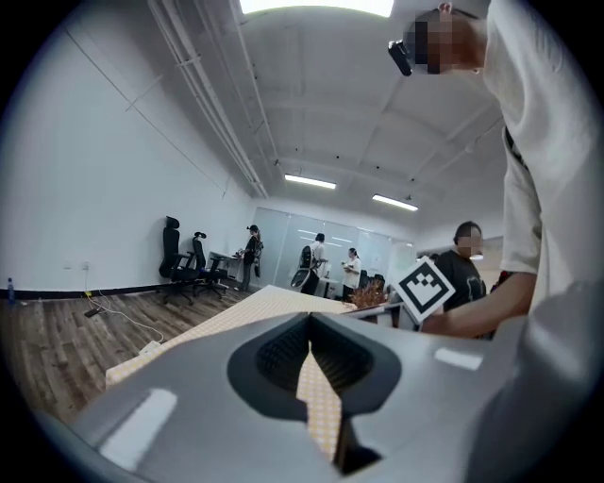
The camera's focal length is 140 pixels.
range to the table at column 256, row 301 - 0.76 m
point column 238, row 121 depth value - 2.24 m
point column 224, row 299 distance to camera - 2.26 m
point column 202, row 291 or point column 306, row 224 in front - point column 202, row 291
point column 363, row 247 camera range - 3.95 m
point column 380, row 230 camera range - 4.04 m
